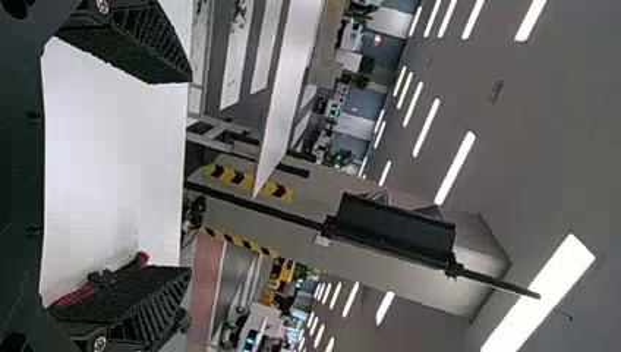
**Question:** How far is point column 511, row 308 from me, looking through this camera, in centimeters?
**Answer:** 241.4 centimeters

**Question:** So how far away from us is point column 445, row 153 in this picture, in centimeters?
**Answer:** 497.9 centimeters

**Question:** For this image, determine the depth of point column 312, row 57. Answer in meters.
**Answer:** 6.252 meters

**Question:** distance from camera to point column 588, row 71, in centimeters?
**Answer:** 243.9 centimeters

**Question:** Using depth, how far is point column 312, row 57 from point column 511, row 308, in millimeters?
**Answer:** 5298 millimeters

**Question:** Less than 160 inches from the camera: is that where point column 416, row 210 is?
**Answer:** yep

